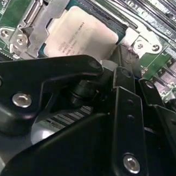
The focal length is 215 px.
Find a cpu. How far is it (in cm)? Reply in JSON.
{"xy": [82, 33], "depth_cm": 14.7}
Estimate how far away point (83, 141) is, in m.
0.074
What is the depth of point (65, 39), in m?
0.149
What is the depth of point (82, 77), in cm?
10.7
